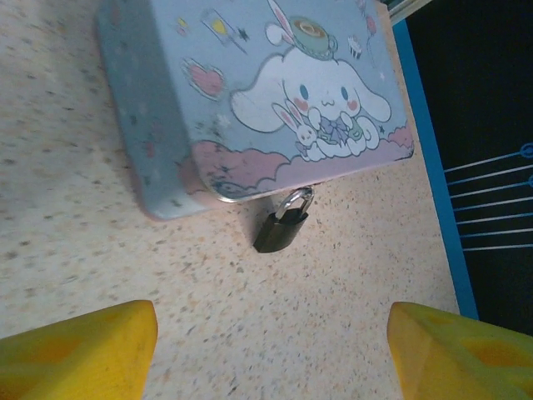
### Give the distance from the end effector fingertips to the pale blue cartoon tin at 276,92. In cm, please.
10 cm

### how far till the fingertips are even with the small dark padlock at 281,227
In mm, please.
106 mm

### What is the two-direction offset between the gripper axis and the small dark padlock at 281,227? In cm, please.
Right by 1 cm / down by 4 cm

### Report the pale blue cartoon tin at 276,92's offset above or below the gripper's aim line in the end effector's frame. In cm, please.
Up by 5 cm

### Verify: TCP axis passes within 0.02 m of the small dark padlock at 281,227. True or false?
False

